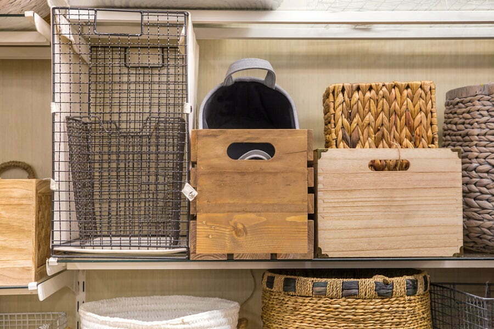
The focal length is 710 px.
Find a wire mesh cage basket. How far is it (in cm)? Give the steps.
Pixel: (122, 132)
Edges: (119, 255), (122, 10)
Size in the image = √((122 - 119)² + (255 - 10)²) = 245 px
Actual size ≈ 57.1 cm
Distance from the camera = focal length · actual size / size in the image = 710 · 57.1 / 245 = 165.5 cm
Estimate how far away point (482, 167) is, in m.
1.583
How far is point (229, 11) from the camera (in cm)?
165.4
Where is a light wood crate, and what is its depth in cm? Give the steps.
Pixel: (389, 203)
Edges: (318, 203), (460, 203)
Size in the image = 460 - 318 = 142 px
Actual size ≈ 30.6 cm
Distance from the camera = focal length · actual size / size in the image = 710 · 30.6 / 142 = 153.0 cm
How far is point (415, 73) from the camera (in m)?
1.846
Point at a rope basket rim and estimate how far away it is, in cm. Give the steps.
Pixel: (347, 283)
Edges: (262, 283), (428, 283)
Size in the image = 428 - 262 = 166 px
Actual size ≈ 35.8 cm
Distance from the camera = focal length · actual size / size in the image = 710 · 35.8 / 166 = 153.1 cm
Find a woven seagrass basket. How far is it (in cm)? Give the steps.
Pixel: (381, 116)
Edges: (325, 116), (436, 117)
Size in the image = √((436 - 325)² + (117 - 116)²) = 111 px
Actual size ≈ 24.9 cm
Distance from the camera = focal length · actual size / size in the image = 710 · 24.9 / 111 = 159.3 cm
